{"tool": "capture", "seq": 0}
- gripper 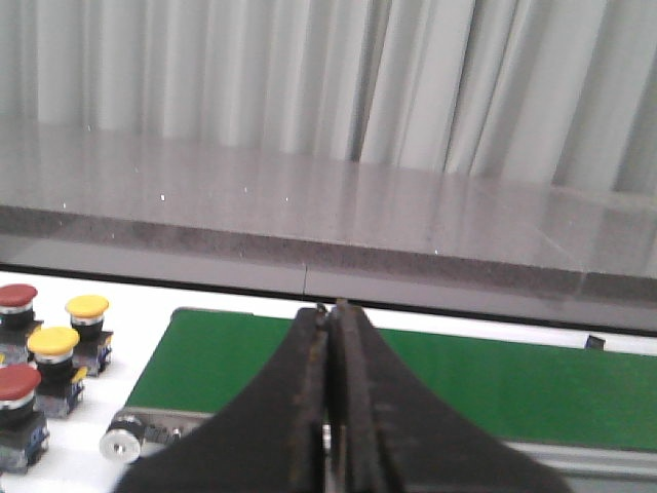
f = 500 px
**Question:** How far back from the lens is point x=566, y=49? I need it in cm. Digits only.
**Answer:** 114.9

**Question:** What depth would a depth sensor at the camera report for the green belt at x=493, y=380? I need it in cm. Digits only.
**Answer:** 45.5

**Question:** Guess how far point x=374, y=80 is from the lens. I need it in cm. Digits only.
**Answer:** 113.0

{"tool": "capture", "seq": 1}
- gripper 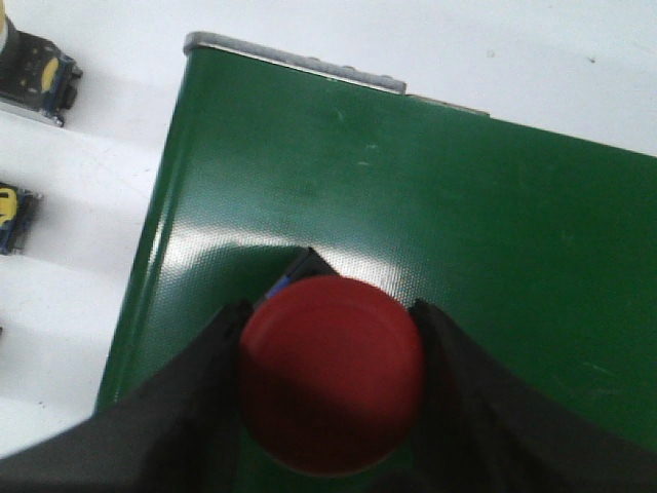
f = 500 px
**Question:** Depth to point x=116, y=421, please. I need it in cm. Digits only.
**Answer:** 6.6

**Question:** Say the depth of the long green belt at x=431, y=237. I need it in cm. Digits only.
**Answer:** 18.0

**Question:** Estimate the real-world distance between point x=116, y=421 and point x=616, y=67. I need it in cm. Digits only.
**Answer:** 29.5

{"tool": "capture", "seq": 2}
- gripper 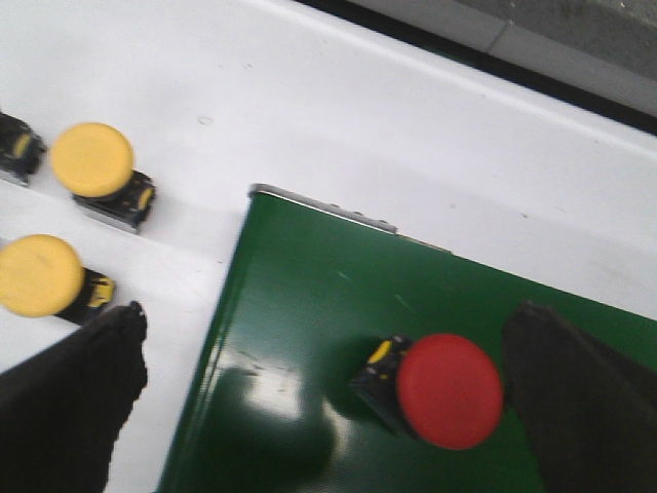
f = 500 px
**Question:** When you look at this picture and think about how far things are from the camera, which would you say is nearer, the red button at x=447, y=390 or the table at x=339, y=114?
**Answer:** red button

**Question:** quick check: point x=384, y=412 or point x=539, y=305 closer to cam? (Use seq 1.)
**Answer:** point x=384, y=412

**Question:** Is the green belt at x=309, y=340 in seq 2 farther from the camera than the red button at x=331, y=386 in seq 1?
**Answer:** Yes

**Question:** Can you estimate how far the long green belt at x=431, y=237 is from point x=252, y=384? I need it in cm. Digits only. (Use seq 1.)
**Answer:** 10.1

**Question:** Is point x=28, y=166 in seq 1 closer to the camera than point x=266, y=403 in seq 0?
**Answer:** No

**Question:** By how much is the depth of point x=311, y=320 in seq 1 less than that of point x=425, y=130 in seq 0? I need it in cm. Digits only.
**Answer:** 106.6

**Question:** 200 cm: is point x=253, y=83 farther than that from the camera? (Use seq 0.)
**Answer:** No

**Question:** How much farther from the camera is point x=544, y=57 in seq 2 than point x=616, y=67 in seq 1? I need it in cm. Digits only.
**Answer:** 10.2

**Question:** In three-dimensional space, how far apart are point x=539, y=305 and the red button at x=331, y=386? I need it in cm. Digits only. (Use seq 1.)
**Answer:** 11.3

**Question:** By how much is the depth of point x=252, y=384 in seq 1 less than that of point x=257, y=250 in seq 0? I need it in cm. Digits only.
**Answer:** 57.9

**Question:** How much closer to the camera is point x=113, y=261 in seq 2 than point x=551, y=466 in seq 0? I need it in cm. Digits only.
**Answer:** 8.9

